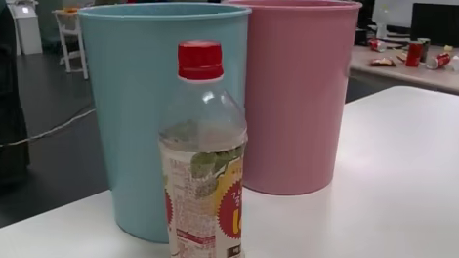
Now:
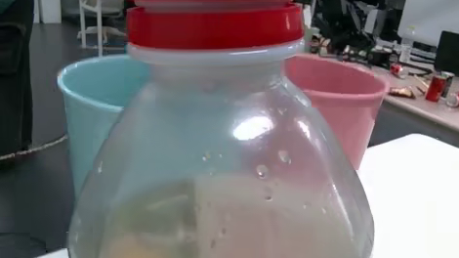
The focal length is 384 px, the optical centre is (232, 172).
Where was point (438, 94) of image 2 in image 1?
[417, 59]
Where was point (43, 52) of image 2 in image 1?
[29, 81]
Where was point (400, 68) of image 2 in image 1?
[378, 43]
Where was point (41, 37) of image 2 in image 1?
[25, 68]
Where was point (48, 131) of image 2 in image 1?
[44, 152]
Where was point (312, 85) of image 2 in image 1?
hidden
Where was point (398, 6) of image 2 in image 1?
out of view
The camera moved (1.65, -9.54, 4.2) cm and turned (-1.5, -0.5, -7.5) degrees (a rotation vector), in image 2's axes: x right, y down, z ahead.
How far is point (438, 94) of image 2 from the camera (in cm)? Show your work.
In image 1: (417, 59)
Lens distortion: small
With the camera's turn undone = (417, 59) rotated by (1.5, 0.5, 7.5) degrees = (437, 73)
Shift in y = 73 - 94 = -21 px
Pixels from centre = 73 - 172 = -99 px
Depth = (focal length * move down - pixels from centre * move ahead) / shift = (384 * (-9.54) - (-99) * 4.2) / (-21) = (-3663.36 - (-415.8)) / (-21) = -3247.56 / (-21) = 154.6 cm
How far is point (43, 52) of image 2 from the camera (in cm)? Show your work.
In image 1: (29, 81)
Lens distortion: small
With the camera's turn undone = (29, 81) rotated by (1.5, 0.5, 7.5) degrees = (46, 45)
Shift in y = 45 - 52 = -7 px, too small to triangulate
Depth: about 447.7 cm
